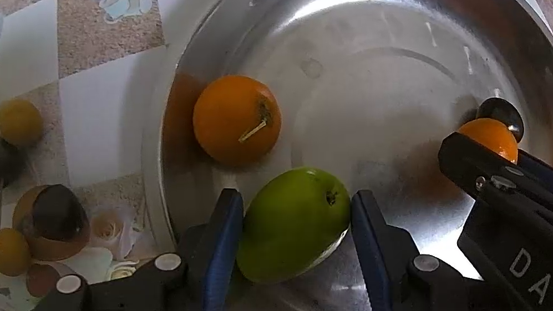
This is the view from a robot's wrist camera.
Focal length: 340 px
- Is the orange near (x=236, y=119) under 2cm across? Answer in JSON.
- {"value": false}
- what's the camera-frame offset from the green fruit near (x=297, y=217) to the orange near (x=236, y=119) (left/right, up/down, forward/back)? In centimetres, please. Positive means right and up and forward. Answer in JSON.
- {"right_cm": -2.3, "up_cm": 3.1, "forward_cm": 2.0}
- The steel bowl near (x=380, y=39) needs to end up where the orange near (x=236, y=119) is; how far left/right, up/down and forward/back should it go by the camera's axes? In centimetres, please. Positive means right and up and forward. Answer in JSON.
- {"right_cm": -6.9, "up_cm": -4.2, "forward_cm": -5.1}
